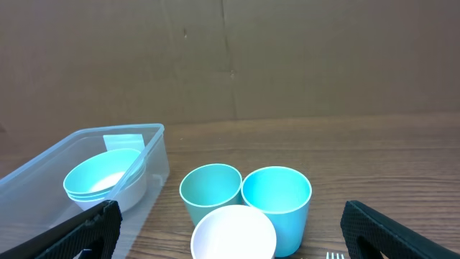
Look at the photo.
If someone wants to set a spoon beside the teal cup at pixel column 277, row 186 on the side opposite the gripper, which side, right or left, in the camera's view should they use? Right
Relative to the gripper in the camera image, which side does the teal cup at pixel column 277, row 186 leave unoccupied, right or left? Left
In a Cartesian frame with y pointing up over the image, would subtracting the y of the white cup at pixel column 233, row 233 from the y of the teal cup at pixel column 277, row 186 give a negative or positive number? Positive
